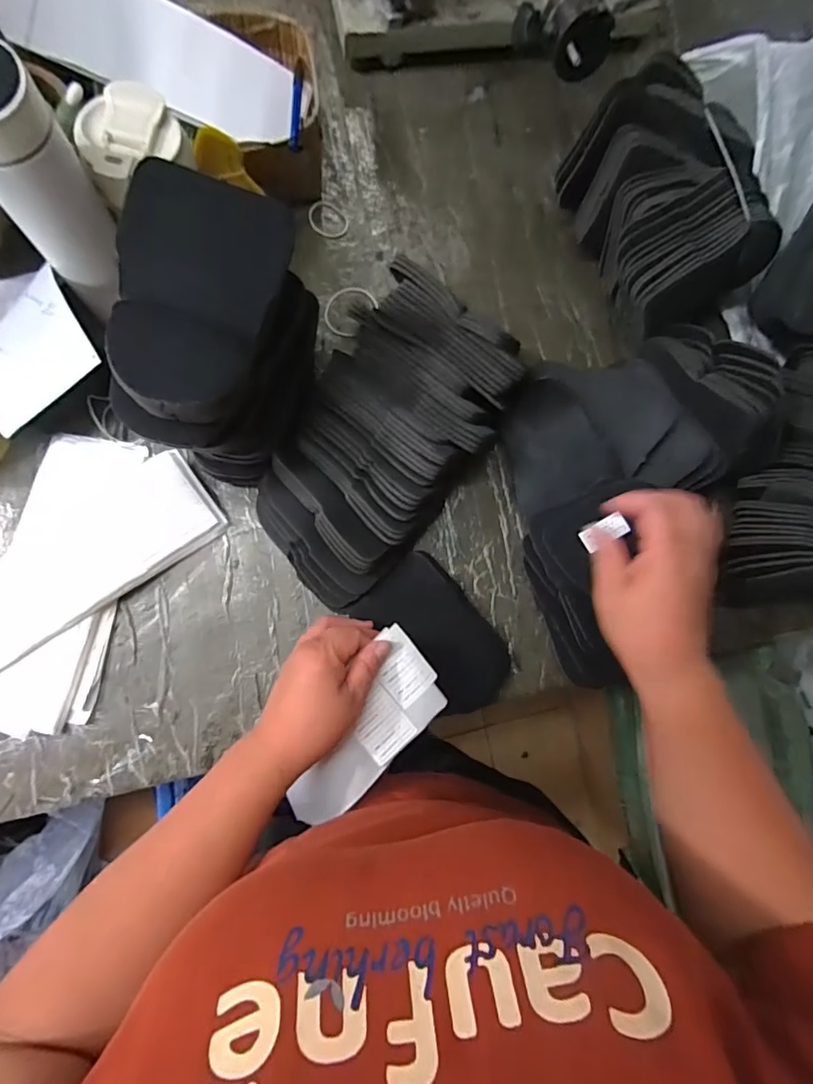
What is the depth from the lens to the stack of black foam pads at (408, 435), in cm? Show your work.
Edge pixels: (476, 316), (301, 582)
Real size across the line of sight ≈ 30.4 cm
Size in the image = sqrt((476 - 301)^2 + (582 - 316)^2) = 318 px
Focal length ≈ 500 px
Distance = focal length * real size / size in the image = 500 * 30.4 / 318 = 47.8 cm
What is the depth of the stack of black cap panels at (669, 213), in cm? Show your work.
Edge pixels: (609, 89), (739, 288)
Real size across the line of sight ≈ 25.1 cm
Size in the image = sqrt((739 - 609)^2 + (288 - 89)^2) = 238 px
Distance = focal length * real size / size in the image = 500 * 25.1 / 238 = 52.7 cm
